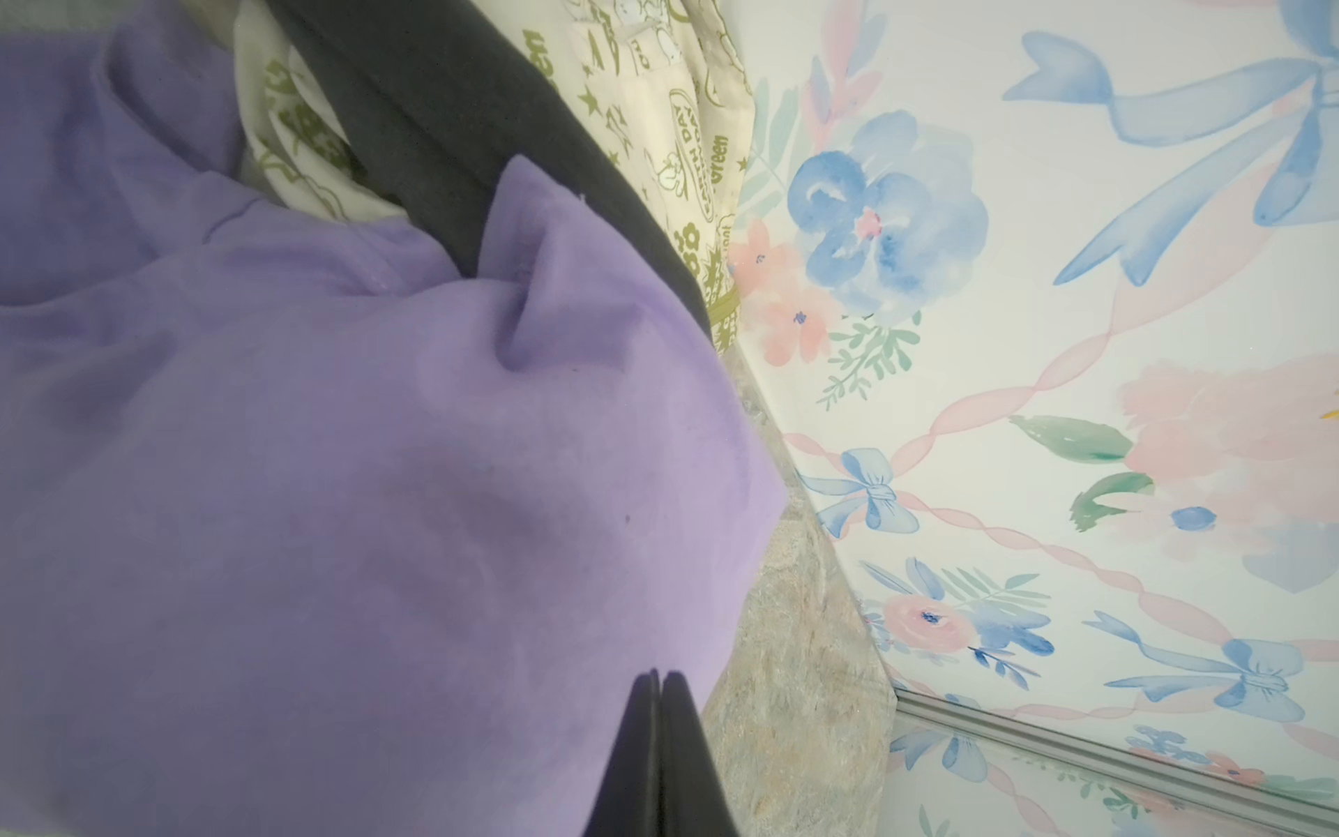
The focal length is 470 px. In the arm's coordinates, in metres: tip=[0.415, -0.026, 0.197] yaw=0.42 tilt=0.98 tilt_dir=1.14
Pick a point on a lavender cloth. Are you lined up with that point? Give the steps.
Lavender cloth: pixel (383, 498)
Going straight down, the gripper lands at: (556, 659)
Offset right in the picture ≈ -0.038 m
Offset up in the picture ≈ 0.038 m
Picture right, in the arm's axes = (cos(yaw), sin(yaw)) = (cos(0.42), sin(0.42)) = (0.913, 0.408)
Picture up, in the arm's axes = (-sin(yaw), cos(yaw)) = (-0.408, 0.913)
Move = offset right × picture right + offset up × picture up = -0.038 × (0.913, 0.408) + 0.038 × (-0.408, 0.913) = (-0.050, 0.019) m
Target = tip + move = (0.415, -0.026) + (-0.050, 0.019) = (0.365, -0.007) m
Length of the move = √((-0.050)² + 0.019²) = 0.053 m
Lined up (within 0.02 m)? 0.053 ≥ 0.02, so no
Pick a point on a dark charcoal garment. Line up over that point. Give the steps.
Dark charcoal garment: pixel (443, 102)
Going straight down, the gripper lands at: (556, 659)
Offset right in the picture ≈ -0.021 m
Offset up in the picture ≈ 0.144 m
Picture right, in the arm's axes = (cos(yaw), sin(yaw)) = (cos(0.42), sin(0.42)) = (0.913, 0.408)
Picture up, in the arm's axes = (-sin(yaw), cos(yaw)) = (-0.408, 0.913)
Move = offset right × picture right + offset up × picture up = -0.021 × (0.913, 0.408) + 0.144 × (-0.408, 0.913) = (-0.078, 0.123) m
Target = tip + move = (0.415, -0.026) + (-0.078, 0.123) = (0.337, 0.097) m
Length of the move = √((-0.078)² + 0.123²) = 0.146 m
Lined up to begin with (within 0.02 m)? 0.146 ≥ 0.02, so no
